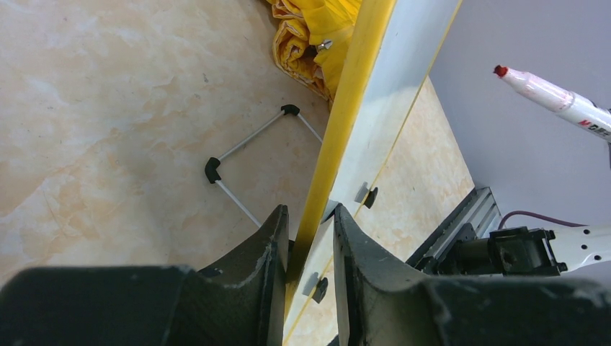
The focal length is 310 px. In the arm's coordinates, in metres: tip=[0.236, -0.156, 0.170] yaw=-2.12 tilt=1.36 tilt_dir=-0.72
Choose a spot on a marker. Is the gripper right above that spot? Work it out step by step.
Marker: at (563, 101)
Where the gripper would land: (191, 257)
Error right in the picture ≈ 0.045 m
Error up in the picture ≈ 0.029 m
Picture right, in the arm's axes = (cos(yaw), sin(yaw)) = (cos(-2.12), sin(-2.12)) = (-0.522, -0.853)
Picture up, in the arm's axes = (-sin(yaw), cos(yaw)) = (0.853, -0.522)
Move = error right × picture right + error up × picture up = 0.045 × (-0.522, -0.853) + 0.029 × (0.853, -0.522) = (0.001, -0.054) m
Goal = tip + move = (0.236, -0.156) + (0.001, -0.054) = (0.237, -0.210) m
Length of the move = √(0.001² + (-0.054)²) = 0.054 m
Lined up (within 0.02 m)? 0.054 ≥ 0.02, so no
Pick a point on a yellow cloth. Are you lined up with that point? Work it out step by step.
Yellow cloth: at (319, 21)
Where the gripper would land: (191, 257)
Error right in the picture ≈ 0.080 m
Error up in the picture ≈ 0.272 m
Picture right, in the arm's axes = (cos(yaw), sin(yaw)) = (cos(-2.12), sin(-2.12)) = (-0.522, -0.853)
Picture up, in the arm's axes = (-sin(yaw), cos(yaw)) = (0.853, -0.522)
Move = error right × picture right + error up × picture up = 0.080 × (-0.522, -0.853) + 0.272 × (0.853, -0.522) = (0.190, -0.210) m
Goal = tip + move = (0.236, -0.156) + (0.190, -0.210) = (0.426, -0.366) m
Length of the move = √(0.190² + (-0.210)²) = 0.283 m
Lined up (within 0.02 m)? 0.283 ≥ 0.02, so no
